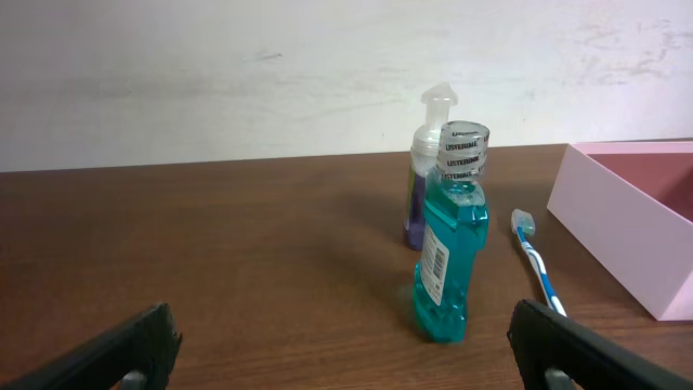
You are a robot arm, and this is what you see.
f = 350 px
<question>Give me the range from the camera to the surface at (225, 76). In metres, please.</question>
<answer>0.558 m</answer>
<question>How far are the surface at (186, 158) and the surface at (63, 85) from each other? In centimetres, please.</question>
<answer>20.4 cm</answer>
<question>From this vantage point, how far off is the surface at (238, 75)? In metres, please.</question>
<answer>0.559 m</answer>
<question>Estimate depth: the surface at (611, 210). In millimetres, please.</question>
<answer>371 mm</answer>
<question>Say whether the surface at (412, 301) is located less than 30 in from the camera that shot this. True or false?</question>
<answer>True</answer>
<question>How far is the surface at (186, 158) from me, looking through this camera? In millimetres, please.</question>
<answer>619 mm</answer>
